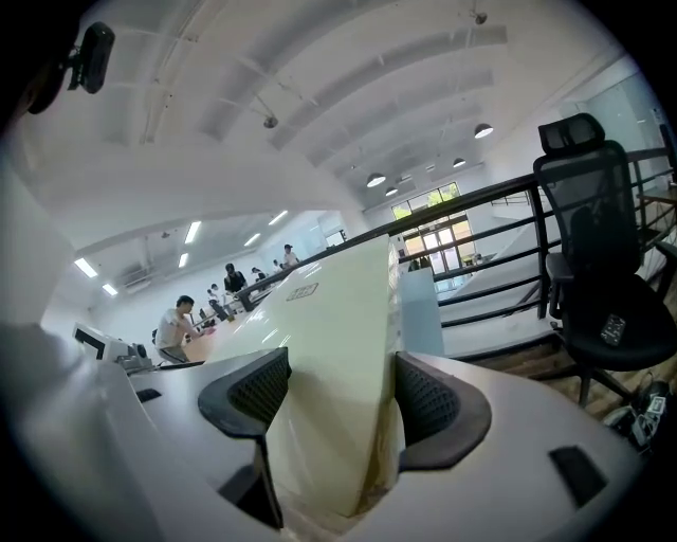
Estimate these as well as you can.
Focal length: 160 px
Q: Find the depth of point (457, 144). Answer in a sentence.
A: I'd estimate 3.70 m.
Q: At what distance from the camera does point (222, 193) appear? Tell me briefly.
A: 1.87 m.
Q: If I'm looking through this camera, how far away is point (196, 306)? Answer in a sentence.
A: The depth is 4.12 m.
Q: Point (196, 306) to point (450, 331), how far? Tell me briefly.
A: Looks like 6.35 m.
